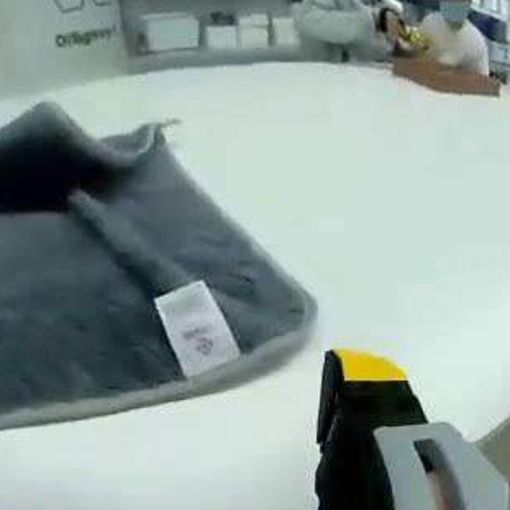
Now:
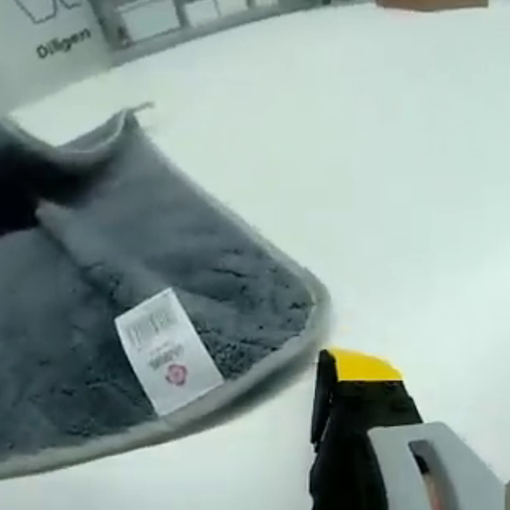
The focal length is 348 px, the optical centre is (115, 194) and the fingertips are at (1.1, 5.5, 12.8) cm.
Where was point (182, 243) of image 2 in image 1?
[205, 249]
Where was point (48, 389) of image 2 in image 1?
[84, 349]
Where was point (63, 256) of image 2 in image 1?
[97, 241]
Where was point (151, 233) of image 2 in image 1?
[178, 237]
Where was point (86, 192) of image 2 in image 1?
[115, 189]
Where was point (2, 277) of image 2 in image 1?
[33, 250]
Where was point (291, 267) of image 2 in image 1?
[290, 282]
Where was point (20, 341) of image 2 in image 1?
[54, 307]
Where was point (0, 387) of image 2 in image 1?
[37, 345]
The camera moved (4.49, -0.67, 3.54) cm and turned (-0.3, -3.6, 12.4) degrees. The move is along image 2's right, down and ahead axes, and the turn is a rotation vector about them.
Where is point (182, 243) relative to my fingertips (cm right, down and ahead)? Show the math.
Same point in image 1: (205, 249)
Lens distortion: small
With the camera's turn undone = (205, 249) rotated by (0.3, 3.6, -12.4) degrees = (238, 225)
Shift in x = 238 - 182 = 56 px
Pixels from centre = 238 - 115 = 123 px
Depth = (focal length * move right - pixels from centre * move ahead) / shift = (348 * 4.49 - 123 * 3.54) / 56 = (1562.52 - 435.42) / 56 = 1127.1 / 56 = 20.1 cm
Right of the camera = (x - centre x) * depth / focal length = (182 - 115) * 20.1 / 348 = 3.9 cm
Down from the camera = (y - centre y) * depth / focal length = (243 - 194) * 20.1 / 348 = 2.8 cm
From the fingertips = (right, down, depth) - fingertips = (3.9, 2.8, 20.1) - (1.1, 5.5, 12.8) = (2.8, -2.7, 7.3) cm
If I closed now, would that point be between the fingertips? no
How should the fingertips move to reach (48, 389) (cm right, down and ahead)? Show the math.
Same point in image 1: (84, 349)
Lens distortion: too large to triangulate
Estimated depth: about 14.1 cm
Right of the camera: about -3.1 cm
Down from the camera: about 9.1 cm
From the fingertips = (right, down, depth) - fingertips = (-3.1, 9.1, 14.1) - (1.1, 5.5, 12.8) = (-4.2, 3.6, 1.3) cm
If I closed now, would that point be between the fingertips? no
